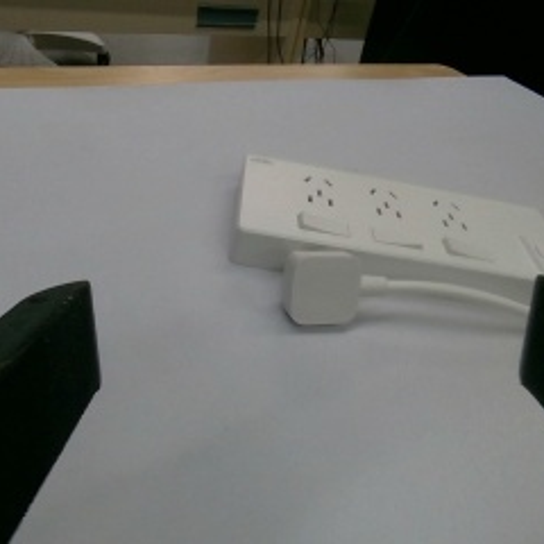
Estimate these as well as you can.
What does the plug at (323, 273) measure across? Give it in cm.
About 3.8 centimeters.

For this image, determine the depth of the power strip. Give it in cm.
About 29.7 centimeters.

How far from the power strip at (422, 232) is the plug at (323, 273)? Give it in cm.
About 9.1 centimeters.

